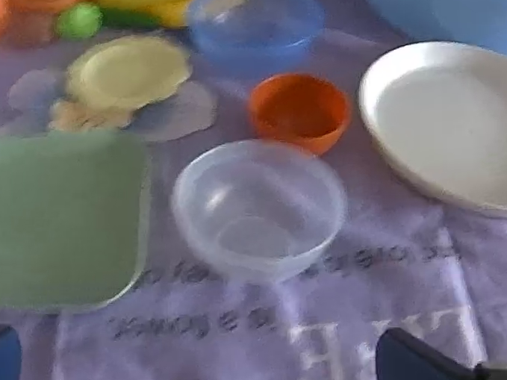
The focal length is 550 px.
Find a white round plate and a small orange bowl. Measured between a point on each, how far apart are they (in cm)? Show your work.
White round plate: pixel (477, 128), depth ≈ 38.7 cm
Small orange bowl: pixel (300, 111), depth ≈ 38.3 cm
Gap in the image plane ≈ 14.5 cm
Depth gap = 38.7 - 38.3 = 0.4 cm
Distance = √(gap in the image plane² + depth gap²) = √(14.5² + 0.4²) = 14.5 cm
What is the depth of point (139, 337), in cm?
28.8
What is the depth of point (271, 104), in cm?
38.1
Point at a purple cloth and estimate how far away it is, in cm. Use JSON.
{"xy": [204, 357], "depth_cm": 27.8}
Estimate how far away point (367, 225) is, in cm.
33.2
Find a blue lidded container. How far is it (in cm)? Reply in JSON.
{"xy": [254, 19], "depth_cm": 47.2}
